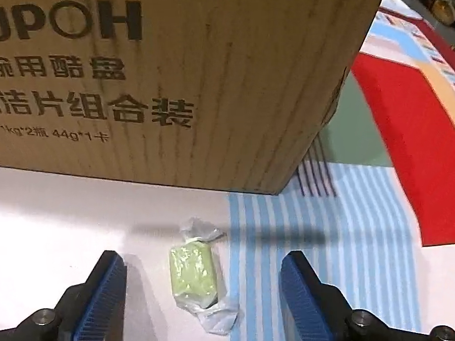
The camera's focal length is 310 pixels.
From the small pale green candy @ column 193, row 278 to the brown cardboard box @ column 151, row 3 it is 10 cm.
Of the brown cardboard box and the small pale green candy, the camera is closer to the brown cardboard box.
